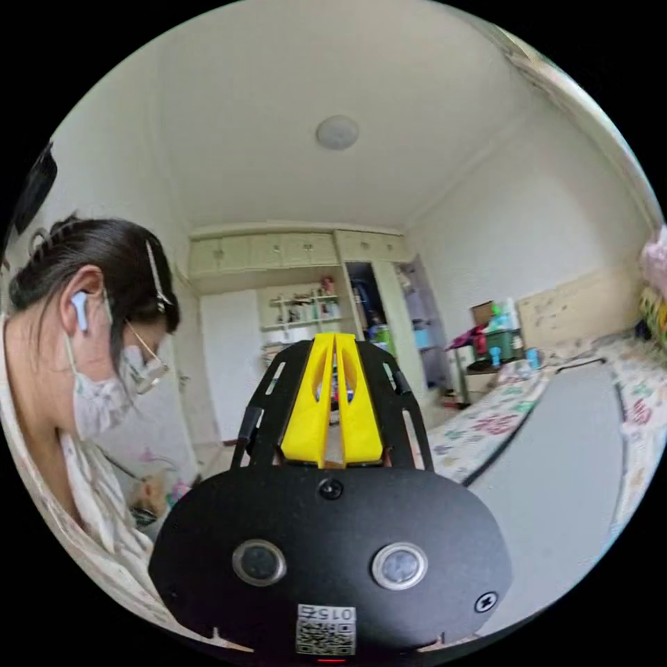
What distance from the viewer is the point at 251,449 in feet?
0.201

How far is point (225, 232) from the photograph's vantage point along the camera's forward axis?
2015 millimetres

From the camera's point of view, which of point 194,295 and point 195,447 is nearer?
point 195,447

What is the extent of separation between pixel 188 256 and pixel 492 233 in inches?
135.76

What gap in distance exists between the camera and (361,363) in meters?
0.096

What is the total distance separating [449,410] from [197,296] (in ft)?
11.421

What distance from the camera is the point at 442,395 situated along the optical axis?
236.8 cm

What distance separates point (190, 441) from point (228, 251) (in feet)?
6.890

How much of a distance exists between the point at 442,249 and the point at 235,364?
9.936 feet

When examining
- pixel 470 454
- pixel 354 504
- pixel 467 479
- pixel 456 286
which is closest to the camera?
pixel 354 504

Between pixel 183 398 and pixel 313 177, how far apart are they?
8.308 ft

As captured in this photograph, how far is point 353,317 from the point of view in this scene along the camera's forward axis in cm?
227.2

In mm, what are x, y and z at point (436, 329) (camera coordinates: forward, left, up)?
(2447, -1371, 144)

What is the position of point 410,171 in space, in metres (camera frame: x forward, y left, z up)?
(1.615, -0.837, 1.852)

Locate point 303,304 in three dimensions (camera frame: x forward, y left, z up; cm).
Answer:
(251.4, 40.2, 46.2)

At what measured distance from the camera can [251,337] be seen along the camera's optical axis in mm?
2450

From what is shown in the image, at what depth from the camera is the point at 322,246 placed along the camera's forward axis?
2360mm

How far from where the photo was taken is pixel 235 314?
2452 mm

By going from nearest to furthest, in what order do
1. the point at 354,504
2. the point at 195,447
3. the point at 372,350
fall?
the point at 354,504 < the point at 372,350 < the point at 195,447

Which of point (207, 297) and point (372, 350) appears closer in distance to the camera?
point (372, 350)

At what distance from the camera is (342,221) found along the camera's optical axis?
7.847 feet

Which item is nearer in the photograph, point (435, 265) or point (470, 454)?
point (470, 454)

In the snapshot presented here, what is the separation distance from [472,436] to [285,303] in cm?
241.7
